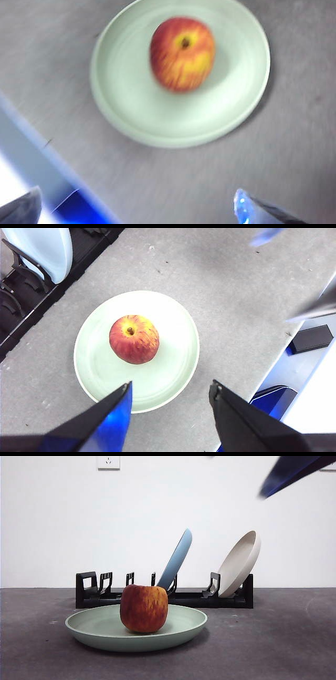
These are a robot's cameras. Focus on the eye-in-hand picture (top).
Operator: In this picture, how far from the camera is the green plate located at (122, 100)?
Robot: Around 34.9 centimeters.
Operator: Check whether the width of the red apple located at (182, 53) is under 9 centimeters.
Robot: Yes.
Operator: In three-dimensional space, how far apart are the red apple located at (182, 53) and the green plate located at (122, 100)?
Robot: Around 10.4 centimeters.
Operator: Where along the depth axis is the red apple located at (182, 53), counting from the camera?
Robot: Around 27.3 centimeters.
